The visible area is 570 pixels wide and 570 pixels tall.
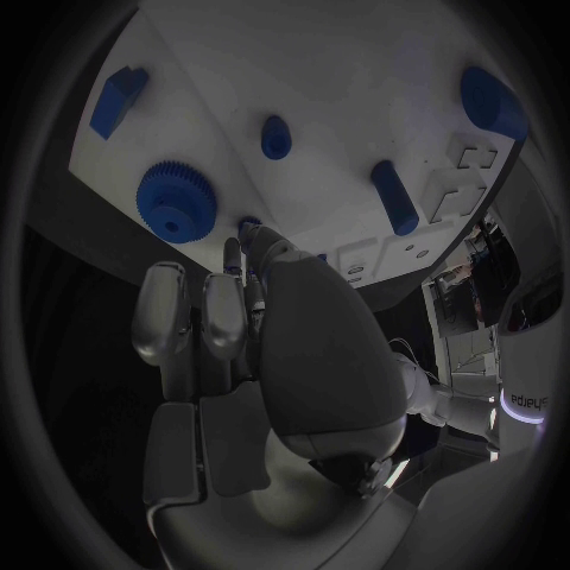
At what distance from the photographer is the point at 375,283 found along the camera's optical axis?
32.3 cm

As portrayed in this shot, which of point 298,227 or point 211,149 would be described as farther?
point 298,227

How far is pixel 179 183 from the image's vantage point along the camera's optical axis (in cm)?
7.9

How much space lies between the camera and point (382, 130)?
0.199 ft

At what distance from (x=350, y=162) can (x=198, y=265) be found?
18.5cm

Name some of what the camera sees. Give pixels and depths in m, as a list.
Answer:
- toothed gear (175, 203): 0.083 m

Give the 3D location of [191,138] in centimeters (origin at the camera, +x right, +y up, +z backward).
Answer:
(-5.1, 6.7, -6.8)

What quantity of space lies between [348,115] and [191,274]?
22.6 cm

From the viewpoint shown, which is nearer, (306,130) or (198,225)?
(306,130)

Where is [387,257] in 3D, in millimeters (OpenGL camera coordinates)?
(154, 32, -201)

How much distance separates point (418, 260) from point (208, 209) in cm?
32.2

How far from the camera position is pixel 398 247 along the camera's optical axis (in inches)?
7.07

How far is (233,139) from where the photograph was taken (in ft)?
0.210

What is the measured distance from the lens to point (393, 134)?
0.202ft

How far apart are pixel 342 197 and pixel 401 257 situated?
17.7 cm

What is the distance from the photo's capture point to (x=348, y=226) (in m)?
0.153

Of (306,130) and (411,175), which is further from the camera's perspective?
(411,175)

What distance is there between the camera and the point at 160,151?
0.222 feet
